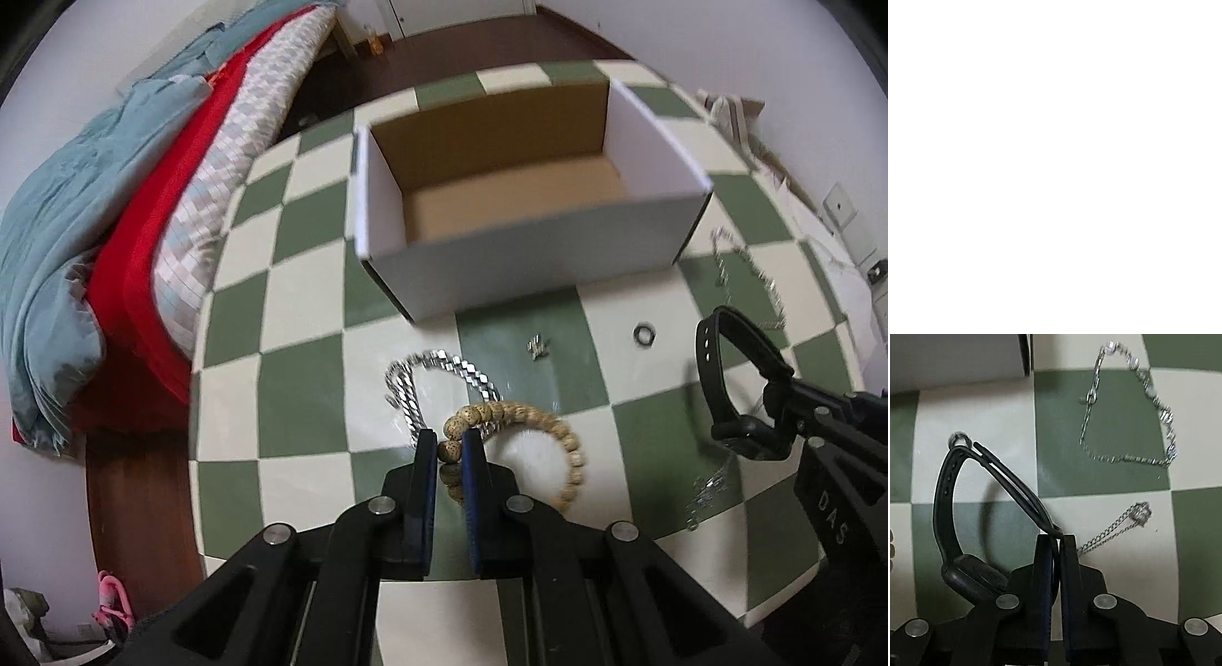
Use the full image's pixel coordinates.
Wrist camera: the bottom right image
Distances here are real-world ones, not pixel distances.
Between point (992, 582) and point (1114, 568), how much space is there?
0.070 m

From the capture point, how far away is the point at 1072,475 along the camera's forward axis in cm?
15.9

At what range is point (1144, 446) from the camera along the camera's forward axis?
0.161 metres

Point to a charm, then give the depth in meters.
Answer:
(1119, 526), 0.156 meters

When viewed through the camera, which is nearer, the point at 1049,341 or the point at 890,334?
the point at 890,334

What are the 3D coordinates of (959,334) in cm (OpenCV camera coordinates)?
(-4.7, -7.8, 11.8)

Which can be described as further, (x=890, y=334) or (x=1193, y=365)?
(x=1193, y=365)

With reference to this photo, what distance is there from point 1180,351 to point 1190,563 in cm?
13.9

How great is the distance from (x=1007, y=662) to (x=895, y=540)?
0.389 feet

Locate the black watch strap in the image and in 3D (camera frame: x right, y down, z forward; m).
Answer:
[948,497], at (-0.051, 0.000, 0.132)

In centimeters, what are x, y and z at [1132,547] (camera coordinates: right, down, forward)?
(4.2, 2.6, 15.4)

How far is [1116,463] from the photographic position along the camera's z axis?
0.160 metres

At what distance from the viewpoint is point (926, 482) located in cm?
15.8

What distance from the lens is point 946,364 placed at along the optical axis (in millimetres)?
141

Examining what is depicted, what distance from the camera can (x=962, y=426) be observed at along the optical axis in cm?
16.2

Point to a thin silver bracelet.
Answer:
(1132, 411)

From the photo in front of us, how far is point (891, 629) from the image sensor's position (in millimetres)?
147

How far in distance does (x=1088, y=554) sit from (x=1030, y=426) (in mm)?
78

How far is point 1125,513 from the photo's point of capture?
0.156m
